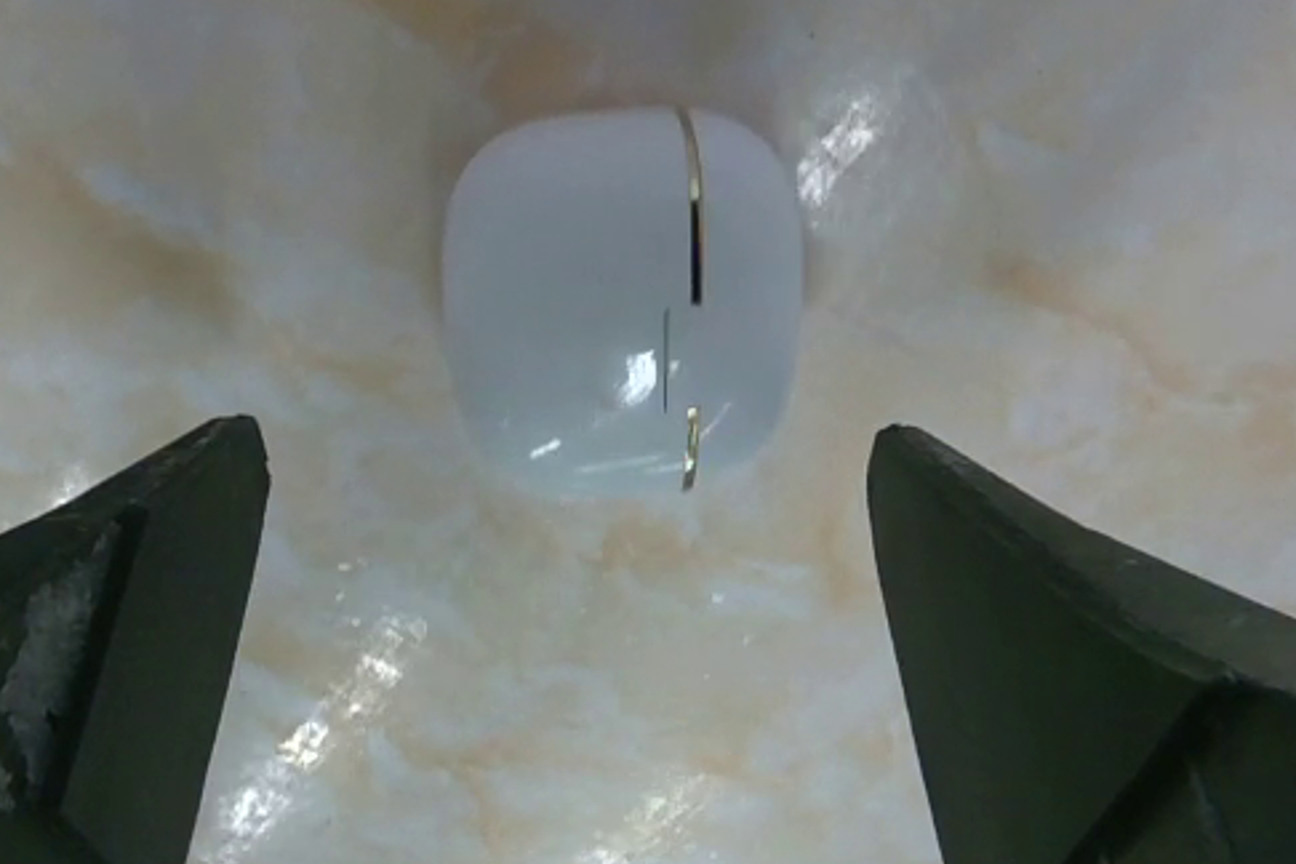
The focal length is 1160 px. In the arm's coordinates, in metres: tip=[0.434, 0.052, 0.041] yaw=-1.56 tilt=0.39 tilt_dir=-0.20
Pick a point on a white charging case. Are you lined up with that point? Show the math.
White charging case: pixel (620, 220)
Going straight down, the gripper lands at: (556, 450)
Error right in the image: about 0.007 m
Error up in the image: about 0.033 m
Image right, in the arm's axes = (cos(yaw), sin(yaw)) = (cos(-1.56), sin(-1.56)) = (0.011, -1.000)
Image up, in the arm's axes = (-sin(yaw), cos(yaw)) = (1.000, 0.011)
Move = error right * image right + error up * image up = 0.007 * (0.011, -1.000) + 0.033 * (1.000, 0.011) = (0.033, -0.007) m
Target = tip + move = (0.434, 0.052) + (0.033, -0.007) = (0.467, 0.045) m
Length of the move = sqrt(0.033^2 + (-0.007)^2) = 0.034 m
Lined up (within 0.02 m)? 0.034 >= 0.02, so no
